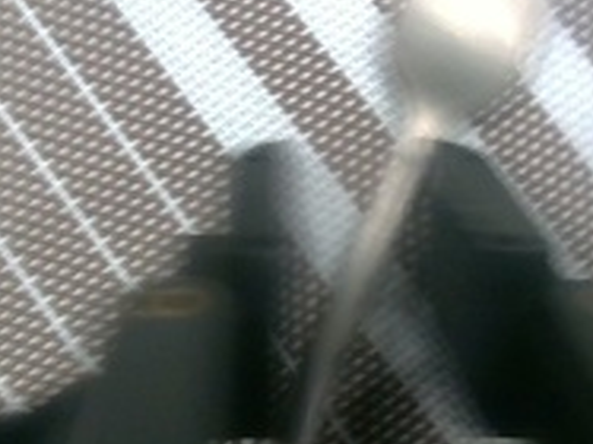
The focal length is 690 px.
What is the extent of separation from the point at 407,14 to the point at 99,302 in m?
0.068

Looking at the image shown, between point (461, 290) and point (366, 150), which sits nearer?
point (461, 290)

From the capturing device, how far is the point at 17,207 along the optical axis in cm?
11.1

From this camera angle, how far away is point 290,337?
0.108 meters

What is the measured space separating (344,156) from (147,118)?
3.2cm

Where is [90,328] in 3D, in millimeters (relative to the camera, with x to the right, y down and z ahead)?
(-32, 17, 109)

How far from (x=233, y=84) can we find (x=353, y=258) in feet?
0.112

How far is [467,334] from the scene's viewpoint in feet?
0.276

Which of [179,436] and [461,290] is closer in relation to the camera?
[179,436]

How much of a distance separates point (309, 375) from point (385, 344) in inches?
0.51

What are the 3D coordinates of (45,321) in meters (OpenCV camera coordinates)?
(-0.040, 0.016, 0.109)

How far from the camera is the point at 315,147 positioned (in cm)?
11.2

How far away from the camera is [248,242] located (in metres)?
0.083

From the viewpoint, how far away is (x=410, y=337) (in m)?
0.108

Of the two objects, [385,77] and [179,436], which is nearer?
[179,436]

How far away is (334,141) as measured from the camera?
0.112m

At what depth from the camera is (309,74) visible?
113 millimetres

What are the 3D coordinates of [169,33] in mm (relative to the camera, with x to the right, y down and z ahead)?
(-20, -30, 114)

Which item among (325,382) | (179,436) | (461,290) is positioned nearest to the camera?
(179,436)

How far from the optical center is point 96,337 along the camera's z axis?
0.108 m

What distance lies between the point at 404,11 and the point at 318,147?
0.026 m

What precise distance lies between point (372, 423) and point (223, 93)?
0.058 metres

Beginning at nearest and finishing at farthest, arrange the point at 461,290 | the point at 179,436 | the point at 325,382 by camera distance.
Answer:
the point at 179,436
the point at 461,290
the point at 325,382
